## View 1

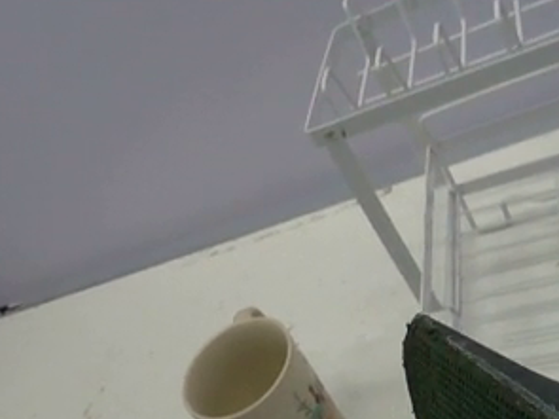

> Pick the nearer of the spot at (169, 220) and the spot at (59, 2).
The spot at (59, 2)
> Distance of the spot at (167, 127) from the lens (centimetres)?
89.5 centimetres
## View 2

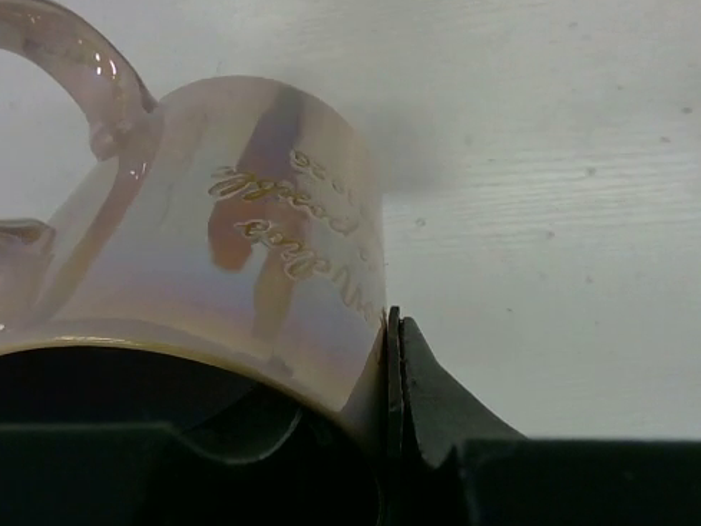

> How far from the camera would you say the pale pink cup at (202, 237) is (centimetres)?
10.4 centimetres
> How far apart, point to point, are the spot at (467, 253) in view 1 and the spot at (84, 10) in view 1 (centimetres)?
47.8 centimetres
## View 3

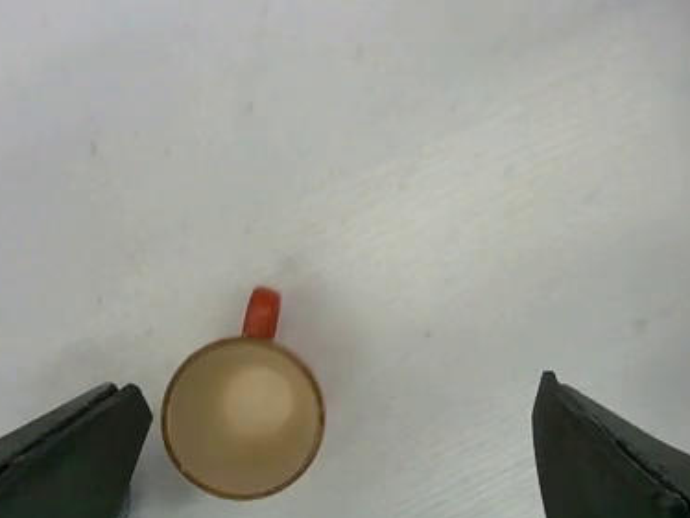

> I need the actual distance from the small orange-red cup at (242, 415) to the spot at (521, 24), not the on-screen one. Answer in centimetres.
22.1 centimetres
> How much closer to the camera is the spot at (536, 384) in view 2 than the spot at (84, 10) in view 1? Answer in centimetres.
50.5 centimetres
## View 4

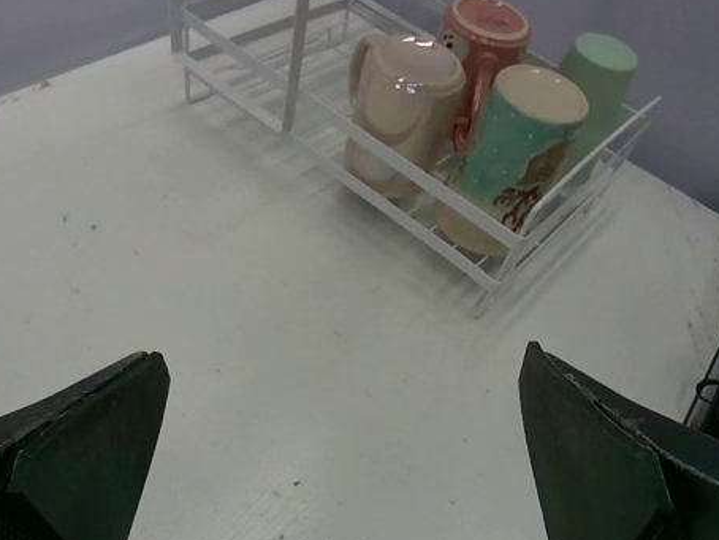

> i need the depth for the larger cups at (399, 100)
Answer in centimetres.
49.8 centimetres
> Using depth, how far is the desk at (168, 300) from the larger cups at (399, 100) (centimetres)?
24.7 centimetres
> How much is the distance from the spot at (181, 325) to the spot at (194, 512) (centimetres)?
15.1 centimetres
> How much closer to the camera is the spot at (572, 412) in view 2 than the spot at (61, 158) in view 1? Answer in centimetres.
64.1 centimetres
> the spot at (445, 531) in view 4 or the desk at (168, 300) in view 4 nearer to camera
The spot at (445, 531) in view 4
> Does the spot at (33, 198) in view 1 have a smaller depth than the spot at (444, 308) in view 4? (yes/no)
No
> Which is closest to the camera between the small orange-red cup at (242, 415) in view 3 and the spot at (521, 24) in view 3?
The small orange-red cup at (242, 415) in view 3
